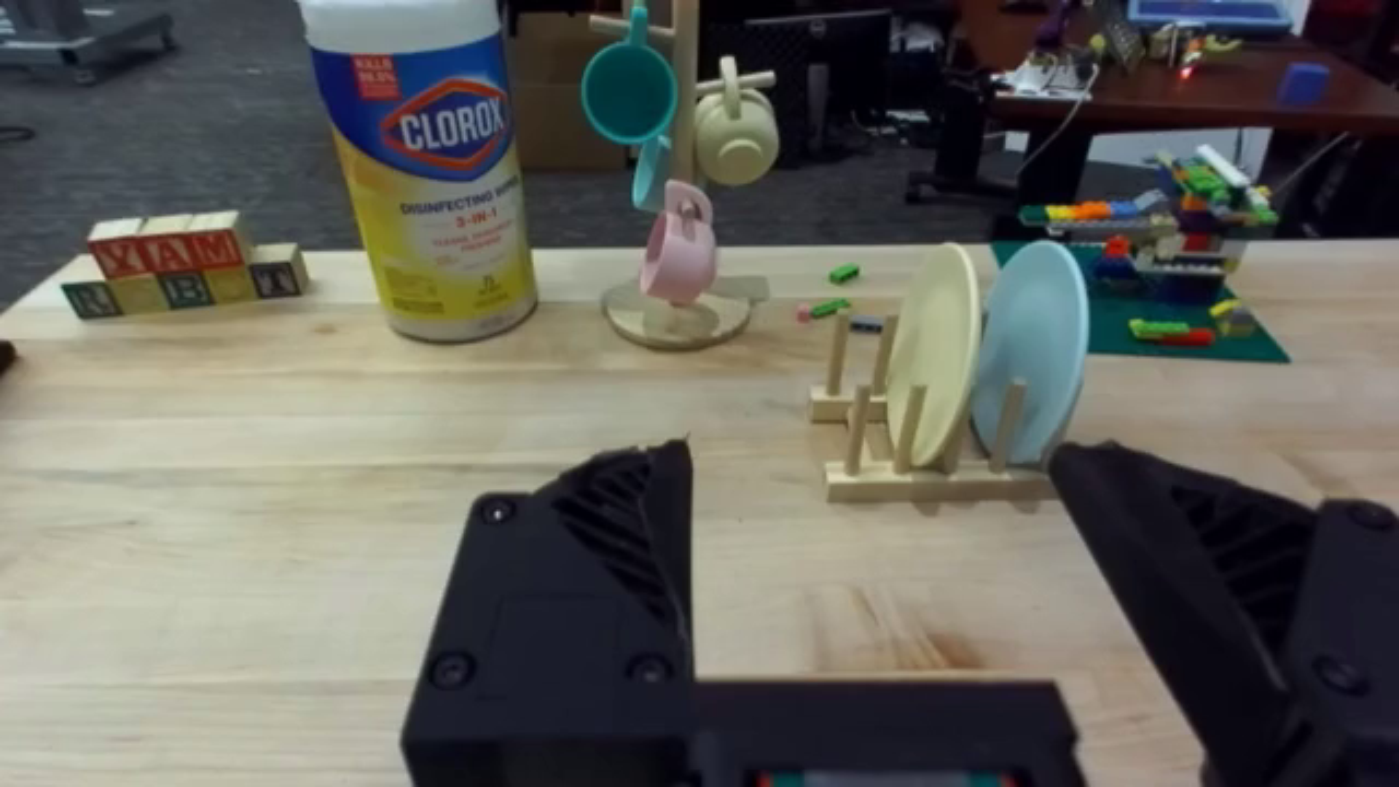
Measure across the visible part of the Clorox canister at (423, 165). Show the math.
True size ~ 10.3 cm
Endpoints: (344, 176), (515, 154)
Size in the image = sqrt((515 - 344)**2 + (176 - 154)**2) = 172 px
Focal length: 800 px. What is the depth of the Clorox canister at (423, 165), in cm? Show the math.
Distance from the camera = focal length * true size / size in the image = 800 * 10.3 / 172 = 47.9 cm
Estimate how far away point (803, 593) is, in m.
0.37
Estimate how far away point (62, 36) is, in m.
4.21
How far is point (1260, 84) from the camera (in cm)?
138.2
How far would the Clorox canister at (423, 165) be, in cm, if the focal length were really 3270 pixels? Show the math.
Distance from the camera = focal length * true size / size in the image = 3270 * 10.3 / 172 = 195.8 cm
